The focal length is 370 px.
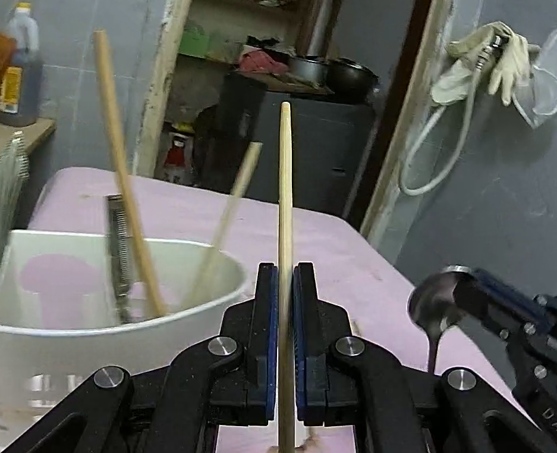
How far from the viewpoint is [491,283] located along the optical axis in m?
0.176

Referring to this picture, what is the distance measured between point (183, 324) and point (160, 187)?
41.0cm

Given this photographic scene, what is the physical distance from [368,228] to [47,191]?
953 mm

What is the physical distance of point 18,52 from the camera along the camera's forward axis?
0.517 meters

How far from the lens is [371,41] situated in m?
1.441

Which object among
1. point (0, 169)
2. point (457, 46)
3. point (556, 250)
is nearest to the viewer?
point (0, 169)

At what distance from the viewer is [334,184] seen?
147.1 centimetres

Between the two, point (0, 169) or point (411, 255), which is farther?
point (411, 255)

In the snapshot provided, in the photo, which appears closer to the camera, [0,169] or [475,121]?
[0,169]

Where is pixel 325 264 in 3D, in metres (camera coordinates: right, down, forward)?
(0.061, 0.049, 0.473)

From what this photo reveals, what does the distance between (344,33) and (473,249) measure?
1.332 m

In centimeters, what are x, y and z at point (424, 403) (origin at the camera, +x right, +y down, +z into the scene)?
(3.1, 3.9, 6.8)

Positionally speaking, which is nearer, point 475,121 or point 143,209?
point 143,209

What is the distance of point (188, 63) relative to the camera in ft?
6.143

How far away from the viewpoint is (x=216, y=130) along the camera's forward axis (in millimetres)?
1591

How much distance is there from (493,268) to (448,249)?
0.174 meters

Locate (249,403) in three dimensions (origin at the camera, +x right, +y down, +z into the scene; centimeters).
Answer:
(-0.6, 3.8, 7.1)

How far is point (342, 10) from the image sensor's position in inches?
67.61

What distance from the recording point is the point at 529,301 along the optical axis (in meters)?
0.165

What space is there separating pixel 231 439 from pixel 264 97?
44.16 inches

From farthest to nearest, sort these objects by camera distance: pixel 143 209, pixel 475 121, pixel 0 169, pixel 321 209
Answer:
pixel 321 209, pixel 475 121, pixel 143 209, pixel 0 169

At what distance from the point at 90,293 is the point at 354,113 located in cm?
132.2

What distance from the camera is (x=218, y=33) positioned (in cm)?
187.5
